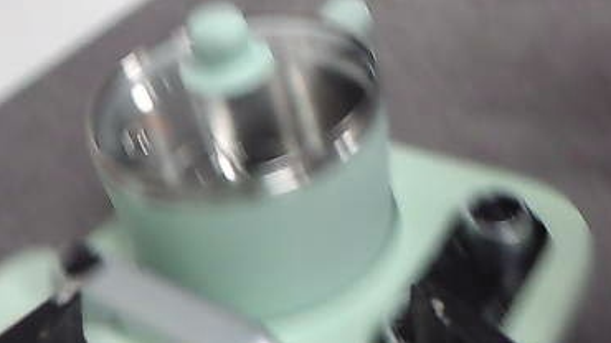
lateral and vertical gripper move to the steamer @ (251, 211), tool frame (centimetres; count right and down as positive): (0.1, 8.2)
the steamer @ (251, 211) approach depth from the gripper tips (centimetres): 19.9
